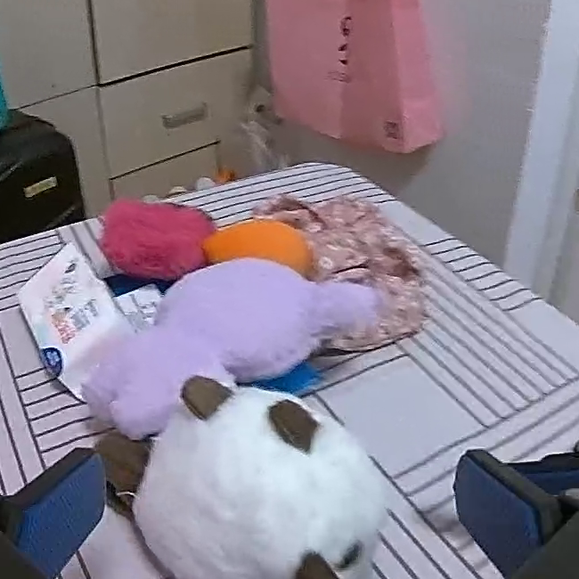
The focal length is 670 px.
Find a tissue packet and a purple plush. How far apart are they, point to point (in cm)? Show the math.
Tissue packet: pixel (72, 316), depth ≈ 30.7 cm
Purple plush: pixel (232, 334), depth ≈ 26.3 cm
Offset in the image plane ≈ 8.0 cm
Depth offset = 30.7 - 26.3 = 4.4 cm
Straight-line distance = √(offset in the image plane² + depth offset²) = √(8.0² + 4.4²) = 9.1 cm
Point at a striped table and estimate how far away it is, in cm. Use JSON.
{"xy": [491, 361], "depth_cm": 32.6}
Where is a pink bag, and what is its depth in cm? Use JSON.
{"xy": [353, 58], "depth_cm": 96.3}
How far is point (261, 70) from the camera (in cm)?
127.0
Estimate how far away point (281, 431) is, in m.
0.195
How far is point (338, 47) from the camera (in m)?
0.978
